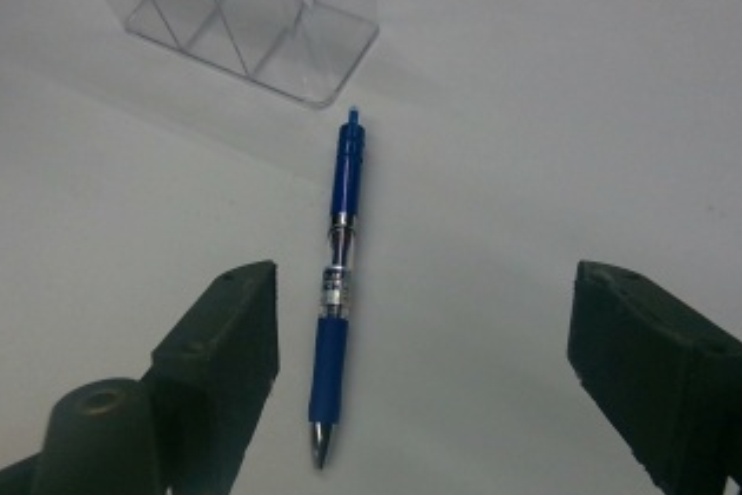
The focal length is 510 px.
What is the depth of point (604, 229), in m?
0.211
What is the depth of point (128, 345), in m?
0.206
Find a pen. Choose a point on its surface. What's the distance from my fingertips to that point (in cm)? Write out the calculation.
Where the fingertips would meet: at (418, 295), depth ≈ 11.2 cm
Pen: at (335, 288), depth ≈ 19.7 cm
Forward = object depth − fingertip depth = 19.7 − 11.2 = 8.5 cm
Right of the fingertips ≈ -2.5 cm
Down from the fingertips ≈ 0.2 cm
Distance = √(forward² + right² + down²) = √(8.5² + (-2.5)² + 0.2²) = 8.9 cm
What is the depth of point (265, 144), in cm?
23.6
